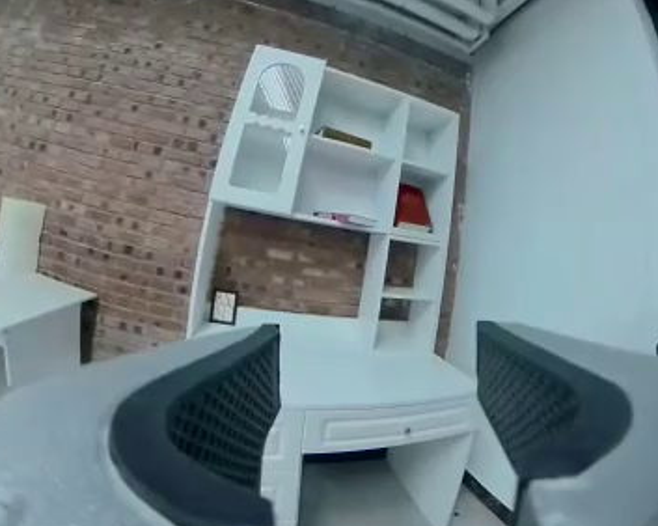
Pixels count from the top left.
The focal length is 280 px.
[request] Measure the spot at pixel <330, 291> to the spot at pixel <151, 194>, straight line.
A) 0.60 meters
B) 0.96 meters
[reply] B
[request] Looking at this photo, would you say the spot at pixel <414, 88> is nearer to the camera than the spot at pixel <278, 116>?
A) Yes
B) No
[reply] B
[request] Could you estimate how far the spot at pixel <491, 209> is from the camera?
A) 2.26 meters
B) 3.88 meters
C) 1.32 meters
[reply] C
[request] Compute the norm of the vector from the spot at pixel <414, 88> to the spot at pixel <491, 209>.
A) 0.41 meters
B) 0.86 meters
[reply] B
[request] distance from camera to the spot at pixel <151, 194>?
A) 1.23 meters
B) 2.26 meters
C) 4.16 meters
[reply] A
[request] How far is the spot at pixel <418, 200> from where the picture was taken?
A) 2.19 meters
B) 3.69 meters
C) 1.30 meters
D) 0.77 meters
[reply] C
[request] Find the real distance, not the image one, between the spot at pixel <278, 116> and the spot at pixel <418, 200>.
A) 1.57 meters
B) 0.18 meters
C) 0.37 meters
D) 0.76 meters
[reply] D
